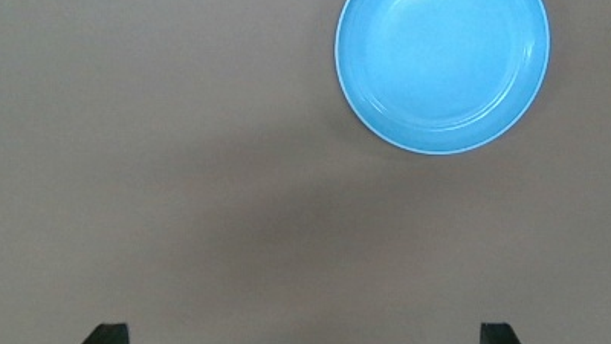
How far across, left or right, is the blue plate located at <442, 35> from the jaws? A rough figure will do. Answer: 0.10 meters to the right.
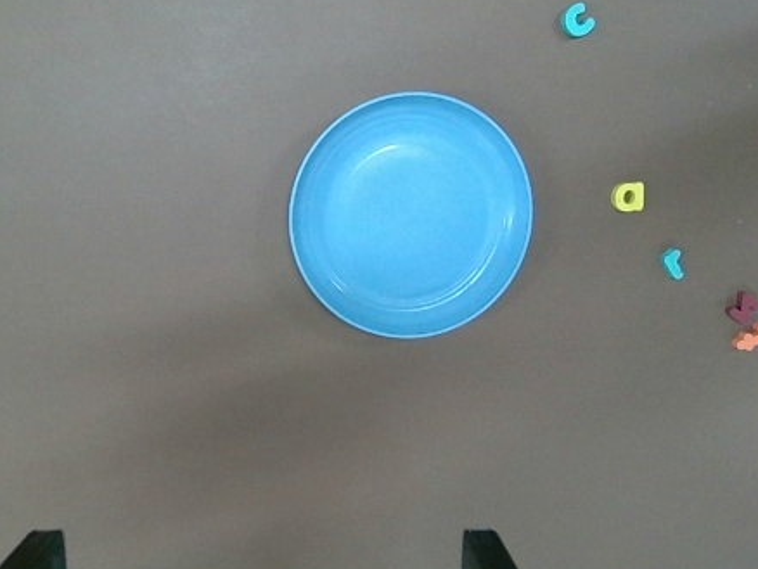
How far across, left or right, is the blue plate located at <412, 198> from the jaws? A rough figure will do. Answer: 0.10 meters to the right.
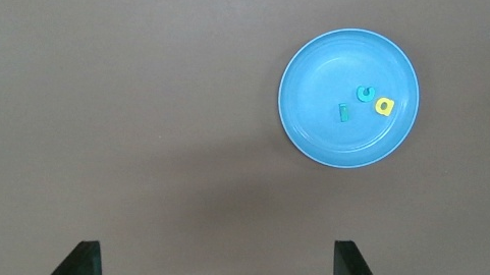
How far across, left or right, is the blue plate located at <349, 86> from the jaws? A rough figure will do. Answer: 0.16 meters to the right.
